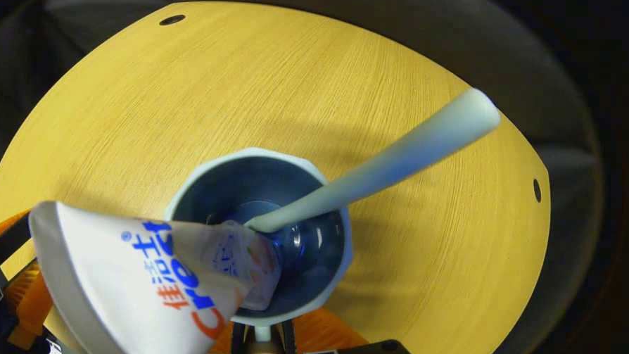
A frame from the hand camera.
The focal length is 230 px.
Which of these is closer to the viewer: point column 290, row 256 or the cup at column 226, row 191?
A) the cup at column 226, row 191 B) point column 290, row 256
A

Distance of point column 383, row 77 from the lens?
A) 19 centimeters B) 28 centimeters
B

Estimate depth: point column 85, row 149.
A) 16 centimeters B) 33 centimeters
A

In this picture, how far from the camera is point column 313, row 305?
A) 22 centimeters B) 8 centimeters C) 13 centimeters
B

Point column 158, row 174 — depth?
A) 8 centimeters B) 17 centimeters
B

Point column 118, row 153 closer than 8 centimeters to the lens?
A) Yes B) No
B

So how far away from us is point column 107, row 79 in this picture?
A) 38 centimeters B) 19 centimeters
B

